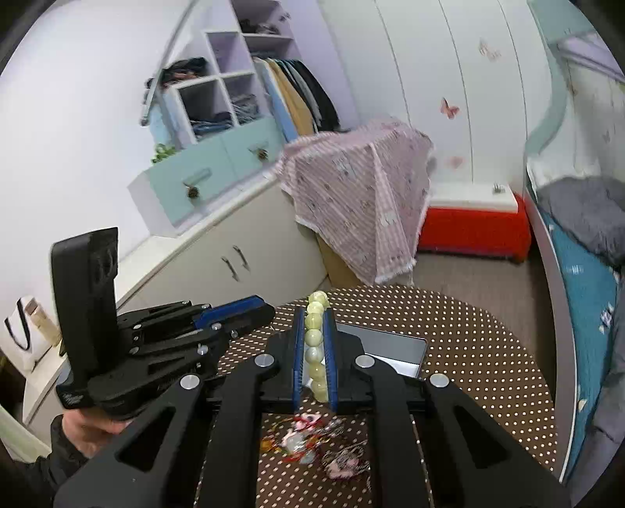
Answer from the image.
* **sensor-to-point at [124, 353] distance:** 10.6 centimeters
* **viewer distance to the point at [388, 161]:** 90.9 centimeters
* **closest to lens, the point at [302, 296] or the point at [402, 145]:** the point at [402, 145]
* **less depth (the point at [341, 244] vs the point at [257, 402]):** the point at [257, 402]
